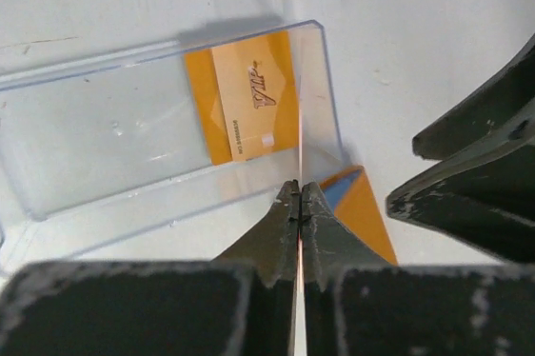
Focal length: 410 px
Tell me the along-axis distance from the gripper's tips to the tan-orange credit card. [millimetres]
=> 137
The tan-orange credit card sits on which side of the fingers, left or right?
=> left
